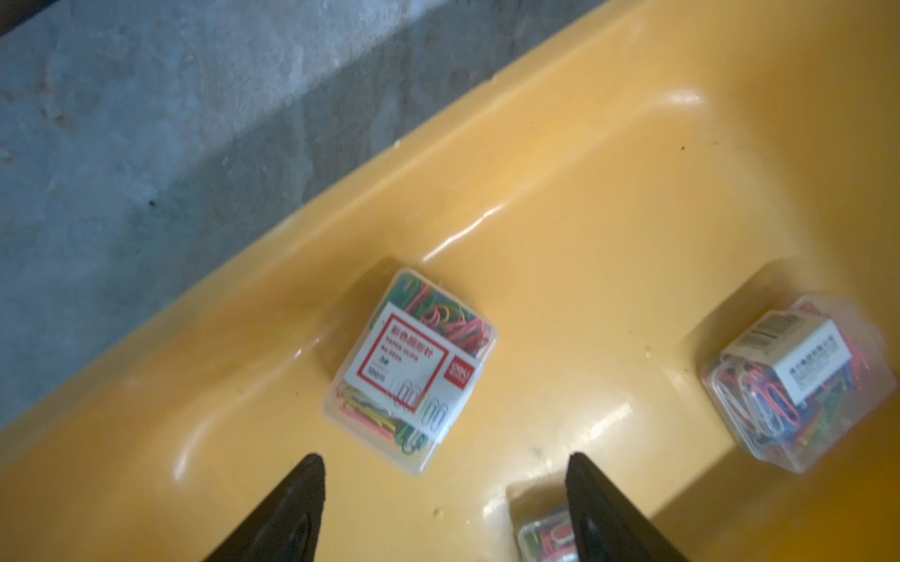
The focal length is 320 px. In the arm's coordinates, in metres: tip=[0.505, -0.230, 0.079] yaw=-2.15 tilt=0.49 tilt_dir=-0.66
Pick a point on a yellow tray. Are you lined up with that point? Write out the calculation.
Yellow tray: at (663, 176)
Going straight down, the gripper lands at: (440, 420)
Error right in the picture ≈ 0.116 m
Error up in the picture ≈ 0.104 m
Picture right, in the arm's axes = (cos(yaw), sin(yaw)) = (cos(-2.15), sin(-2.15)) = (-0.547, -0.837)
Picture up, in the arm's axes = (-sin(yaw), cos(yaw)) = (0.837, -0.547)
Move = error right * picture right + error up * picture up = 0.116 * (-0.547, -0.837) + 0.104 * (0.837, -0.547) = (0.024, -0.154) m
Target = tip + move = (0.505, -0.230) + (0.024, -0.154) = (0.529, -0.384) m
Distance to move = sqrt(0.024^2 + (-0.154)^2) = 0.156 m
Lined up (within 0.02 m)? 0.156 >= 0.02, so no
